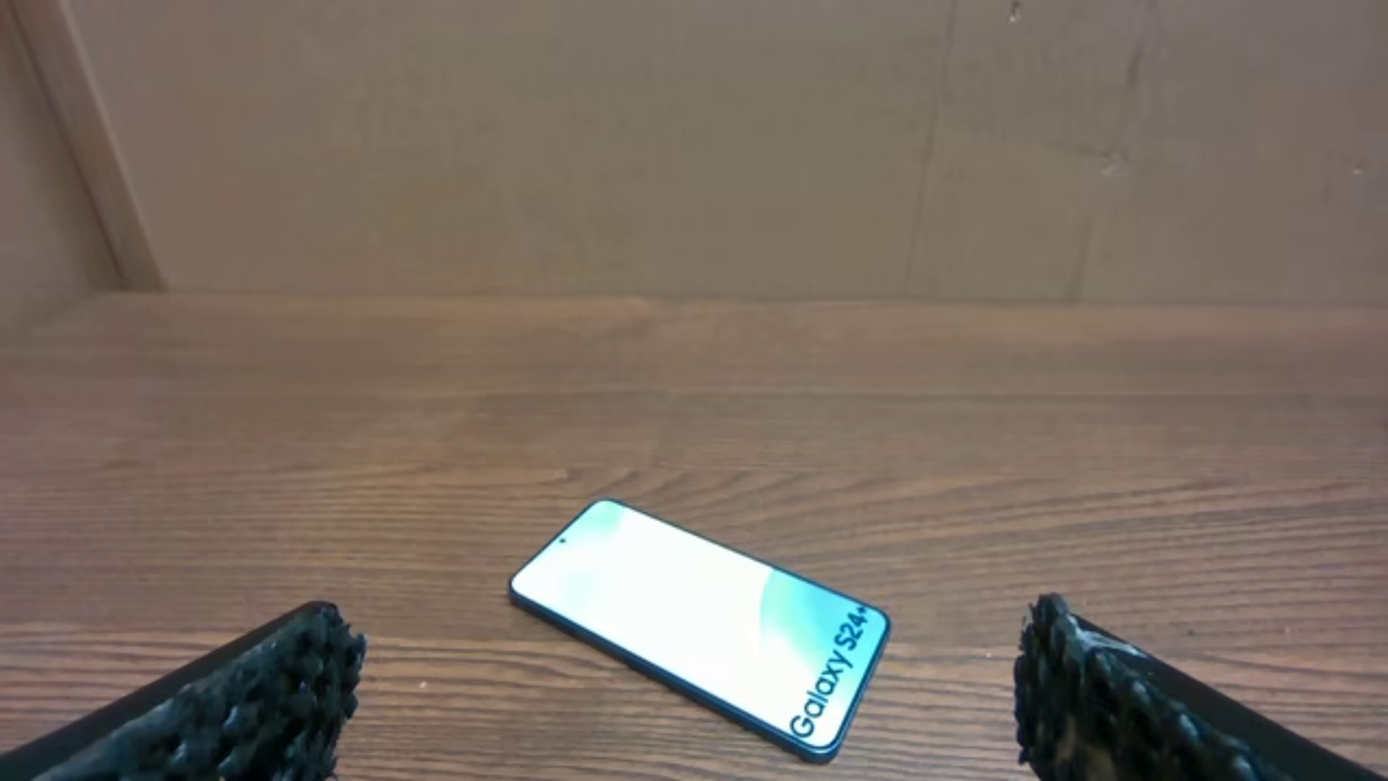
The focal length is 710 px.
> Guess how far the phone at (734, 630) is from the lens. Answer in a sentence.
The distance between the lens and the phone at (734, 630) is 0.296 m.
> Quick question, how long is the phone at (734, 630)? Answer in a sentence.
In the real world, the longest dimension of the phone at (734, 630) is about 0.157 m.
